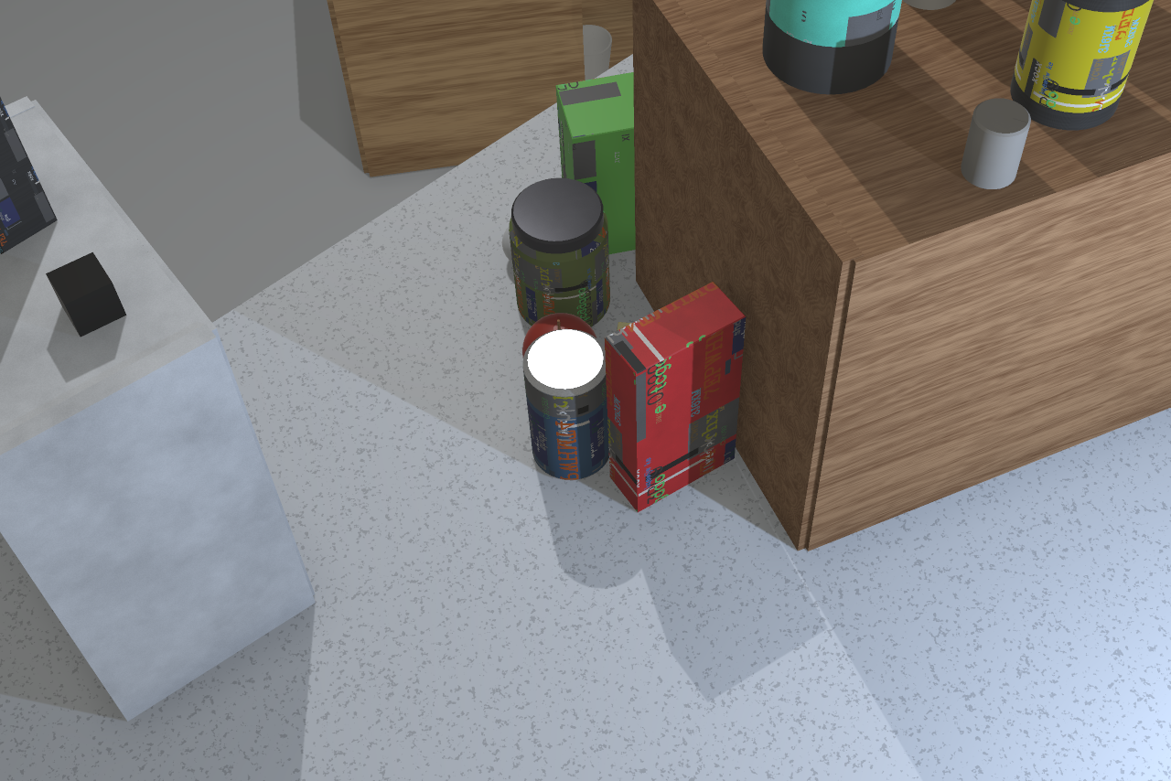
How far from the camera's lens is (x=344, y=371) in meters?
1.272

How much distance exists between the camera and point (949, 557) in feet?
3.735

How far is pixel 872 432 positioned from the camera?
104.3 cm

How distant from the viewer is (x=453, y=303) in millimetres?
1315

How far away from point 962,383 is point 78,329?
23.59 inches

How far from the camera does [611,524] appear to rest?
1.167 metres

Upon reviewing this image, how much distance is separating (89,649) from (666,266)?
0.543 metres

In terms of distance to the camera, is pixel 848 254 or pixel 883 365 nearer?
pixel 848 254

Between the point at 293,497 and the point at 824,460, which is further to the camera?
the point at 293,497

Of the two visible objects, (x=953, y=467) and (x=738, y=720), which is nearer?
(x=738, y=720)

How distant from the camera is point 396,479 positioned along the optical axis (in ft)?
3.940

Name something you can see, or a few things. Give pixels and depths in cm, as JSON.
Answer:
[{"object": "box", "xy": [673, 394], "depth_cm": 107.6}, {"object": "cylinder", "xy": [995, 143], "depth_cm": 88.0}]

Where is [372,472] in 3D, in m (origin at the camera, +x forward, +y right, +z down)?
(1.206, -0.176, 0.068)

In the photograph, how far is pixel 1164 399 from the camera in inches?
47.23

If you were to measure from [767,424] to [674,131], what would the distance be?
0.762 feet

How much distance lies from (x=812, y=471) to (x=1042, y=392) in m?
0.195

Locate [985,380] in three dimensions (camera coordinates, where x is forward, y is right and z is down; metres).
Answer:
(1.054, 0.289, -0.007)

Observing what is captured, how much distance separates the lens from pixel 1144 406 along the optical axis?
119.5 cm
